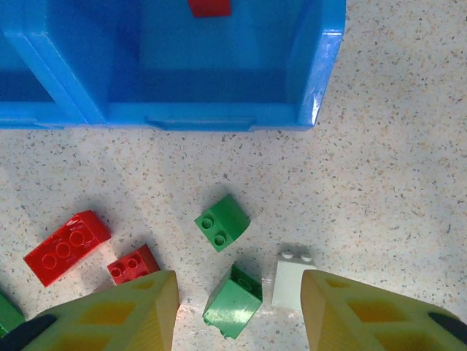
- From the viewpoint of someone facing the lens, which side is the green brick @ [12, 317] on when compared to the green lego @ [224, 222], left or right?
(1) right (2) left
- (1) right
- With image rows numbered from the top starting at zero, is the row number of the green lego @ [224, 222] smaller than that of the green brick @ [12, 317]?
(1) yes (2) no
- (1) yes
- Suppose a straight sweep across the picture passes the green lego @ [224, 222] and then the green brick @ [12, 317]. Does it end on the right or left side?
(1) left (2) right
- (1) left
